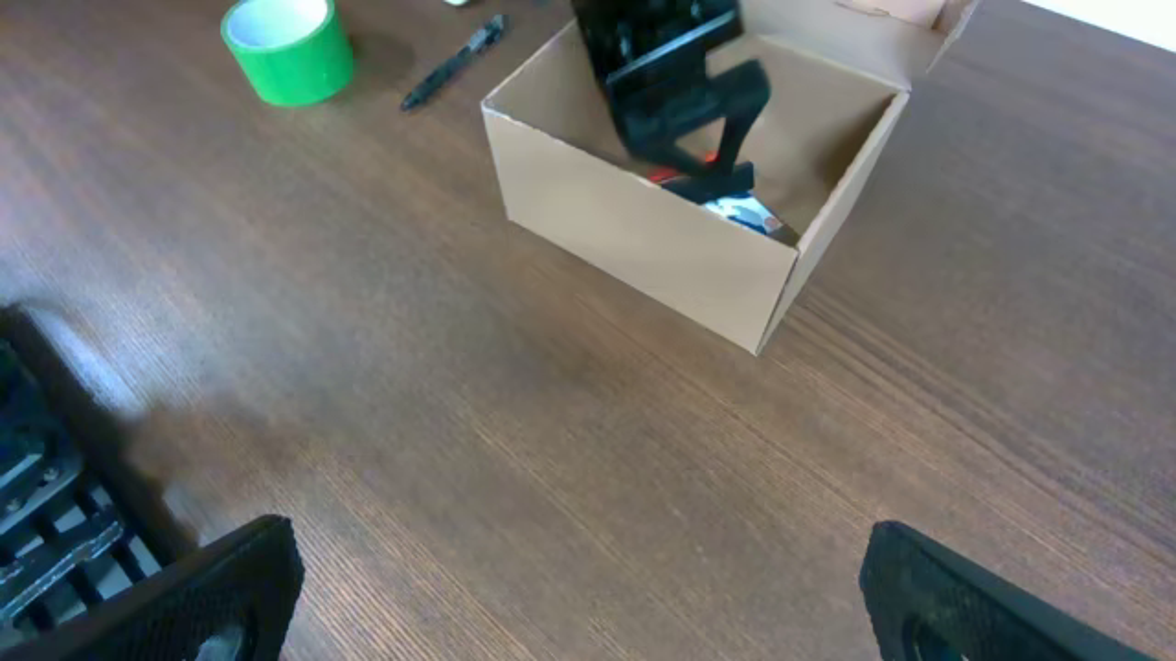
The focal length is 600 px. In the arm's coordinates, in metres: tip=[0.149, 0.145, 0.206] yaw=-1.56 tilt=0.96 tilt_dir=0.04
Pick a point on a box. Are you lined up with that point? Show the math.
Box: pixel (842, 56)
Going straight down, the gripper lands at: (602, 634)
Error right in the image ≈ 0.143 m
Error up in the image ≈ 0.291 m
Image right, in the arm's axes = (cos(yaw), sin(yaw)) = (cos(-1.56), sin(-1.56)) = (0.011, -1.000)
Image up, in the arm's axes = (-sin(yaw), cos(yaw)) = (1.000, 0.011)
Move = error right × image right + error up × image up = 0.143 × (0.011, -1.000) + 0.291 × (1.000, 0.011) = (0.293, -0.140) m
New position = tip + move = (0.149, 0.145) + (0.293, -0.140) = (0.442, 0.005) m
Distance to move = √(0.293² + (-0.140)²) = 0.325 m
Lined up (within 0.02 m)? 0.325 ≥ 0.02, so no
